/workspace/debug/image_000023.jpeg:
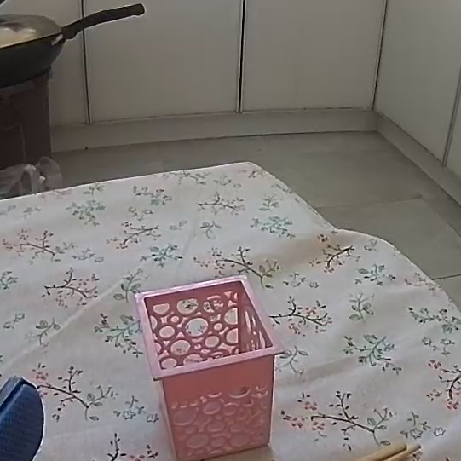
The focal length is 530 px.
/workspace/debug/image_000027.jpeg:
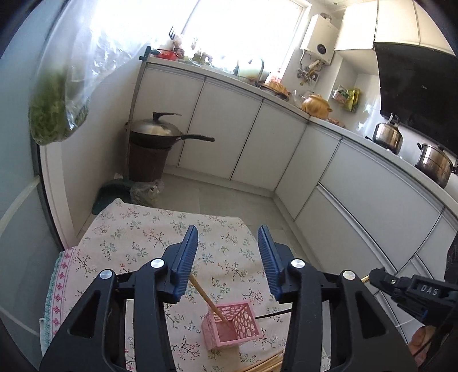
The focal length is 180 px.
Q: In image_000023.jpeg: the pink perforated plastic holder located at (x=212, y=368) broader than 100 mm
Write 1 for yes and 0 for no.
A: 0
